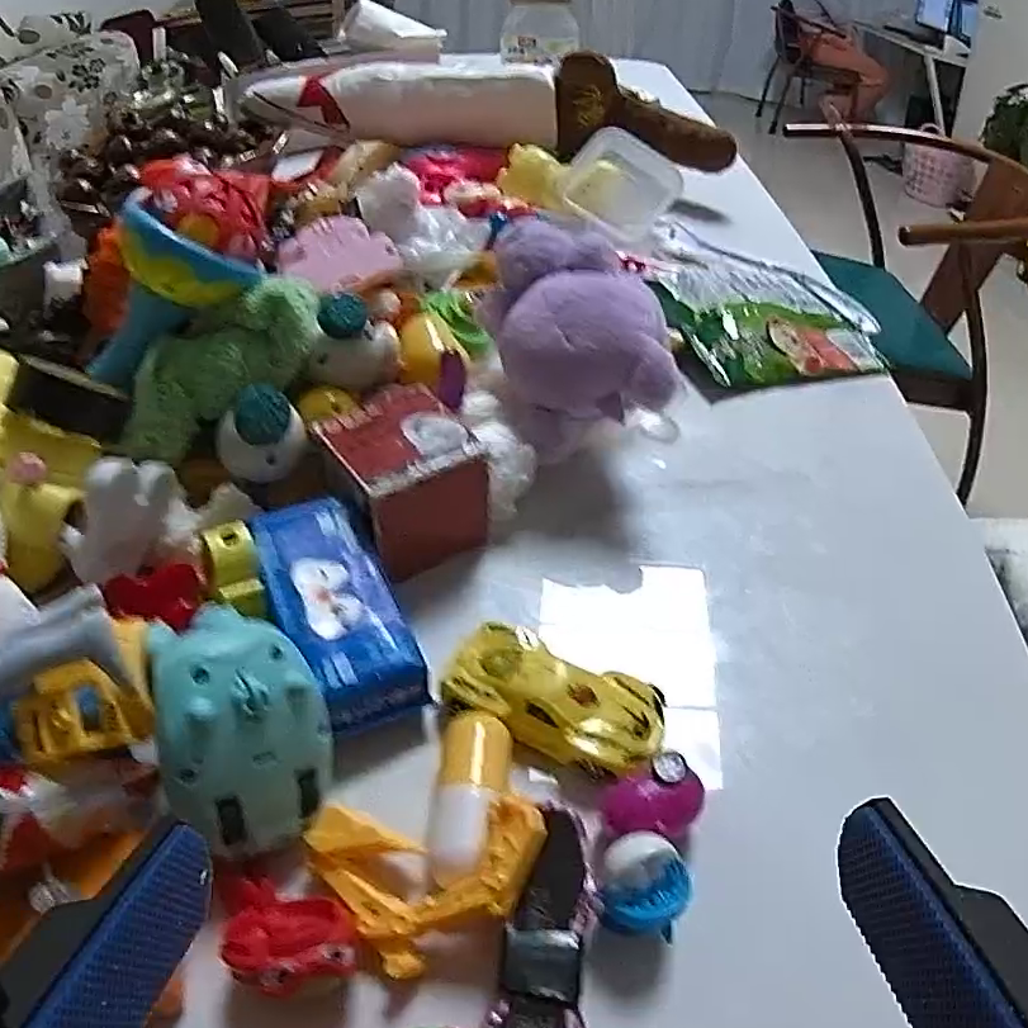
The blue box at [330, 596] would fall on which page of a book spread, right or left, if the image is printed mirrored? right
Cropping away the upper part of the picture bit by bit, which of the purple plush at [577, 327] or the teal toy at [246, 744] is the last to remain? the teal toy
Which half of the photo could you skip when looking for the blue box at [330, 596], right or left? right
